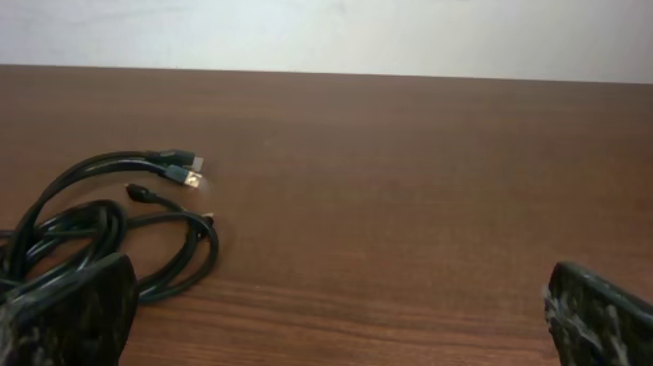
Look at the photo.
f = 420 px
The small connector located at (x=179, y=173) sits 13 inches from the gripper's fingertips.
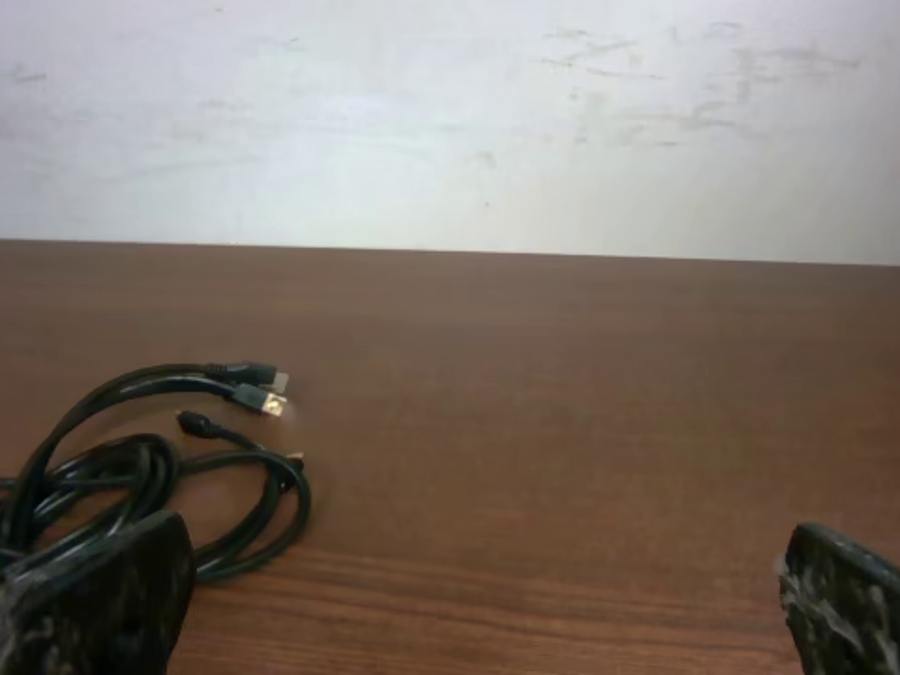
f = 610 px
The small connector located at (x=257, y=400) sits 13 inches from the gripper's fingertips.
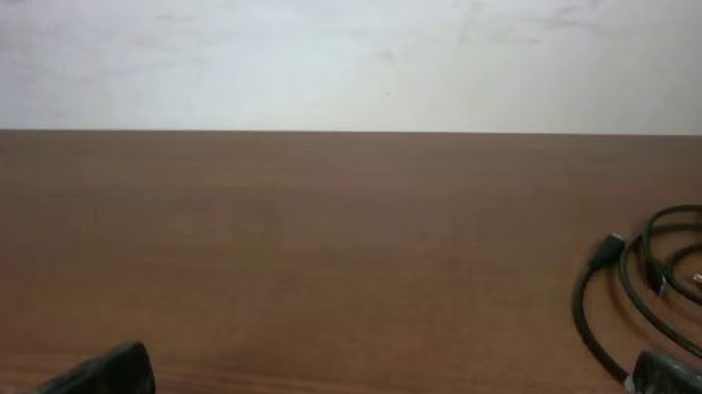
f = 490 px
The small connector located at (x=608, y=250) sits 13 inches from the gripper's fingertips.
